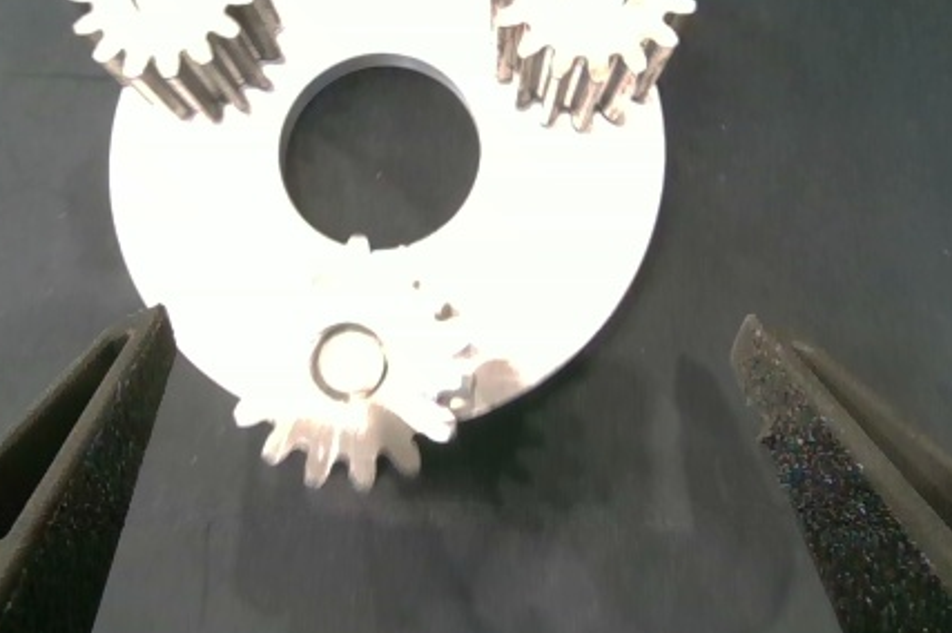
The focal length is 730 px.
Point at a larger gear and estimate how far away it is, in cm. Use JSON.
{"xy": [585, 5], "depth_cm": 14.9}
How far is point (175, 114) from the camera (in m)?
0.17
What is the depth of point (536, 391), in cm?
18.0
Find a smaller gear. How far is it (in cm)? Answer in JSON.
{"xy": [179, 23], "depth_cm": 15.7}
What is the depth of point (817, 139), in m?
0.18
